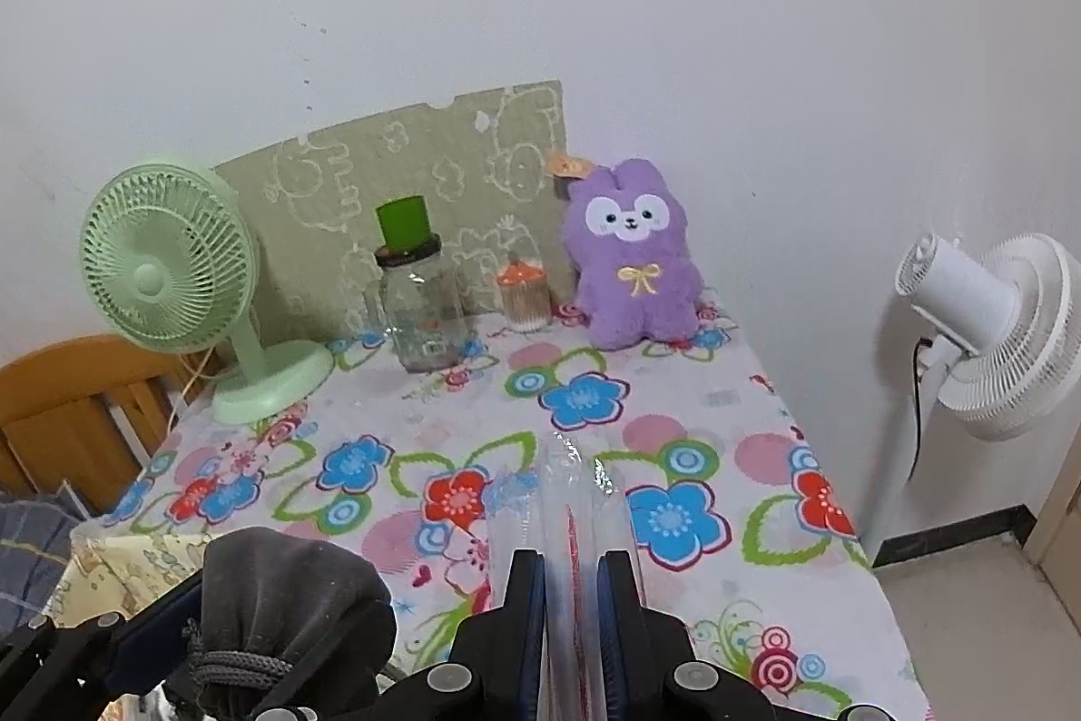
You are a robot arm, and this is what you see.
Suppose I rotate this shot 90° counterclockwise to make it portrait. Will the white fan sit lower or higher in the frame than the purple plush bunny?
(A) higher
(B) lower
A
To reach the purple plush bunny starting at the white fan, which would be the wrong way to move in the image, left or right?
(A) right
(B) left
A
